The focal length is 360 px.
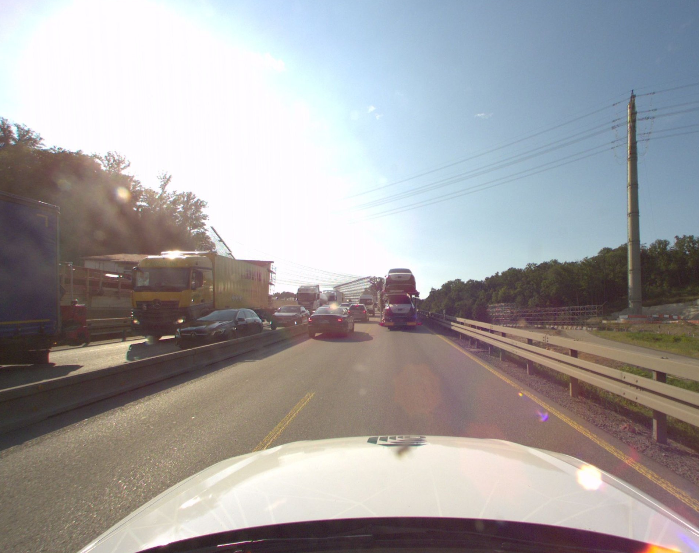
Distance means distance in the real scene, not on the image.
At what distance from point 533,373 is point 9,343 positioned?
12099 mm

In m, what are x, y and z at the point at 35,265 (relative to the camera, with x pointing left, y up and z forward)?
(7.42, 0.22, 9.61)

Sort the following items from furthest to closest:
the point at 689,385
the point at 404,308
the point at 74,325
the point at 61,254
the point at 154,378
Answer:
the point at 689,385
the point at 404,308
the point at 74,325
the point at 61,254
the point at 154,378

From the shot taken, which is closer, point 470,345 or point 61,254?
point 61,254

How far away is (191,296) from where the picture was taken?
15949mm

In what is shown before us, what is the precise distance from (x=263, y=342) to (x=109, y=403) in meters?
7.57

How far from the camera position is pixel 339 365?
891 cm

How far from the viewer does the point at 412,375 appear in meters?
7.32

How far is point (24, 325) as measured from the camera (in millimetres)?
9266

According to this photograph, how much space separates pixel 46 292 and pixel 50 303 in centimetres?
31

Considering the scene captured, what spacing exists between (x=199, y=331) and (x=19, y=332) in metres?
4.35

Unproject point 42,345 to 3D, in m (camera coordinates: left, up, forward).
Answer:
(7.63, -1.75, 9.95)

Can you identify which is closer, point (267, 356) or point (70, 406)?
point (70, 406)

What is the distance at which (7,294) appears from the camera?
8.95 m

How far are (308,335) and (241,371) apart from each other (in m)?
8.59

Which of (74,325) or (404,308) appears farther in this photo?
(404,308)

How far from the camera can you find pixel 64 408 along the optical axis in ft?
18.4

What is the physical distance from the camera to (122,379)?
22.1 ft

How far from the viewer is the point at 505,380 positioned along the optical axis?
659 centimetres

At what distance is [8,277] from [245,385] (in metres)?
6.29

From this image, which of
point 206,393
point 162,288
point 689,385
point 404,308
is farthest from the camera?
point 689,385

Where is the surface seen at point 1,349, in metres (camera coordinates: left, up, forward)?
(8.61, -1.84, 10.01)

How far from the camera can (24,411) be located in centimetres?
514
